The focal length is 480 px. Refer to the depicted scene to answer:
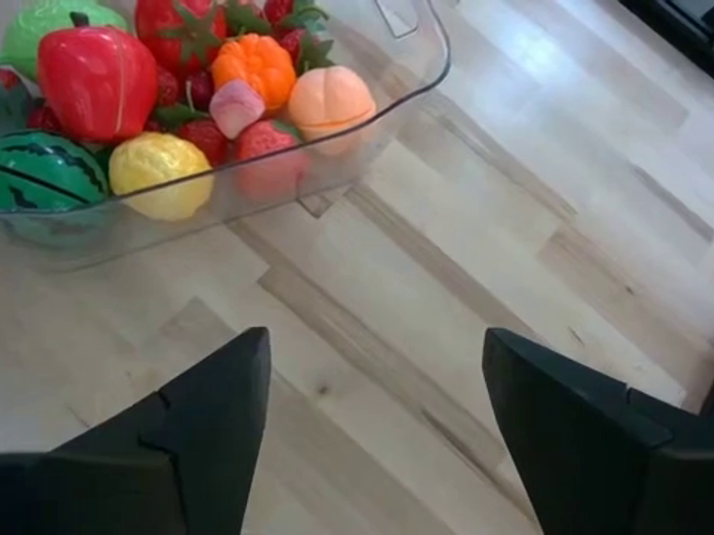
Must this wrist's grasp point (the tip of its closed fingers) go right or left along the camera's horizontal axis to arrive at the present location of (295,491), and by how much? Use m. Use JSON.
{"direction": "left", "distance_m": 0.042}

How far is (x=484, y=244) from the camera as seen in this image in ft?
1.106

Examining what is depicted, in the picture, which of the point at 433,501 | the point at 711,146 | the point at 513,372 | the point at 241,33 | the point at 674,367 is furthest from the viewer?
the point at 711,146

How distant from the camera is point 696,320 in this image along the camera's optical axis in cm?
35.6

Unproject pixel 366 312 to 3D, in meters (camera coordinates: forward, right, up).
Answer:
(0.303, 0.006, -0.028)

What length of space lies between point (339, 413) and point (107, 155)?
195mm

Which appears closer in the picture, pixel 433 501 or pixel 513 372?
pixel 513 372

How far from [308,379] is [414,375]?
0.065 m

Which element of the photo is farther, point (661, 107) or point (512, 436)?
point (661, 107)

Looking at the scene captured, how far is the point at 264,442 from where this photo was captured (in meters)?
0.268

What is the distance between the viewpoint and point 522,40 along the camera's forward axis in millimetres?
404

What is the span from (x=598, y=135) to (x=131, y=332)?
0.370m

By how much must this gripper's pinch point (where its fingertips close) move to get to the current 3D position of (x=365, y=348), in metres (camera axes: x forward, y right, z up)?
(0.187, -0.003, -0.031)

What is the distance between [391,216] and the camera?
32.8 cm

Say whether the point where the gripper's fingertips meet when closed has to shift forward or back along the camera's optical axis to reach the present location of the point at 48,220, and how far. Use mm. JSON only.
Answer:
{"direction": "forward", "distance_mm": 113}

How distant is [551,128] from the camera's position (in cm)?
38.1

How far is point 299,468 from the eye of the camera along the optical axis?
268 mm

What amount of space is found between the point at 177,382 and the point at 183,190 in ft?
0.634

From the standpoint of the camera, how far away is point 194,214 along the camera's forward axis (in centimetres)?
27.1

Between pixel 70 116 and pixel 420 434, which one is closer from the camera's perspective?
pixel 70 116

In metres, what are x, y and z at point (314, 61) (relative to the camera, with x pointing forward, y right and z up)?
(0.316, -0.028, 0.135)

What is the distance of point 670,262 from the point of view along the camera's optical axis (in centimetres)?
36.7

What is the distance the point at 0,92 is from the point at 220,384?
280mm

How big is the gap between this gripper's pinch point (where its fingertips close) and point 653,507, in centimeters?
5.8

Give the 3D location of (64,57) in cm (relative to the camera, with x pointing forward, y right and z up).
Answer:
(23.4, -14.5, 10.4)

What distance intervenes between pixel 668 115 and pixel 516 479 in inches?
13.02

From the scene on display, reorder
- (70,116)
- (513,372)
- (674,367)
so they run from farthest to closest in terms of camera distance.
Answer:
(674,367), (70,116), (513,372)
